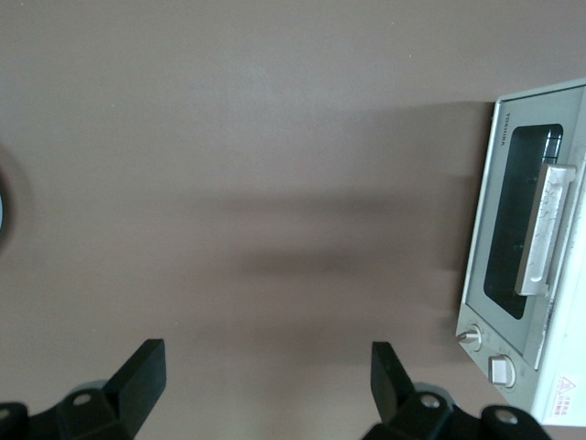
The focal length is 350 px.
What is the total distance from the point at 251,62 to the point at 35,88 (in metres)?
0.30

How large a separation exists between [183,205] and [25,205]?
23.3 cm

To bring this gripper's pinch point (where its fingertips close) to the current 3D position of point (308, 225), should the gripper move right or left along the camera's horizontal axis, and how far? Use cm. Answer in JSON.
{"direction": "right", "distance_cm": 2.6}

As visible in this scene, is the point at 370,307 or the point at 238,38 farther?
the point at 370,307

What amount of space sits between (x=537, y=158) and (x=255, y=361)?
1.616 ft

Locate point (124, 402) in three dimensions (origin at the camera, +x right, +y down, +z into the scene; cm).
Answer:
(-5.2, 5.5, 10.5)

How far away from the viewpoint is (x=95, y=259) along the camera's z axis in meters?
0.54

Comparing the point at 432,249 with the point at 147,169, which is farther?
the point at 432,249

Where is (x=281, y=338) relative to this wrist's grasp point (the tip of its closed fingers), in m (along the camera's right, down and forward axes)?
(-0.015, 0.139, 0.418)

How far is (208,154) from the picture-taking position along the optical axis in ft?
1.66

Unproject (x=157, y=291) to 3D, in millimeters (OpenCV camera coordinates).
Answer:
(-219, 111, 549)

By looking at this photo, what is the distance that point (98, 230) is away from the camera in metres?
0.53

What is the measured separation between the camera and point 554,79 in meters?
0.50

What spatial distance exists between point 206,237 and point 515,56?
0.51 metres

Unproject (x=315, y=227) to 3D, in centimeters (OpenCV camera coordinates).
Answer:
(2.8, 1.1, 53.4)

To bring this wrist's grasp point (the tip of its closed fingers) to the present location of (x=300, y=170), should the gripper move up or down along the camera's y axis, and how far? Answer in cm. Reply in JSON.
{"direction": "up", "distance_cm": 12.7}

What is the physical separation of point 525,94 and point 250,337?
0.51m

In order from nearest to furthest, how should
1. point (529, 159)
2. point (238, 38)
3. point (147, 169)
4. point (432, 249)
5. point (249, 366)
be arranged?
point (529, 159), point (238, 38), point (147, 169), point (432, 249), point (249, 366)

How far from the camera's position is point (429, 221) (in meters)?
0.54

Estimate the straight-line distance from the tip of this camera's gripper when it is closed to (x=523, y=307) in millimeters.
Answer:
371

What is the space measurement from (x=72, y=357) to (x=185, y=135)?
0.41 metres

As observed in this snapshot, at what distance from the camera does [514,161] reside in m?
0.44

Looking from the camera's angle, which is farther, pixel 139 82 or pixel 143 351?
pixel 139 82

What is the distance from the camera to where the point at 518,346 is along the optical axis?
40.5 cm

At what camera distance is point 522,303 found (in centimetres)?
40.7

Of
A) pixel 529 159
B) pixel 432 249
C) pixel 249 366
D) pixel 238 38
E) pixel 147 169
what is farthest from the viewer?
pixel 249 366

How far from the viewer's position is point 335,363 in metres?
0.59
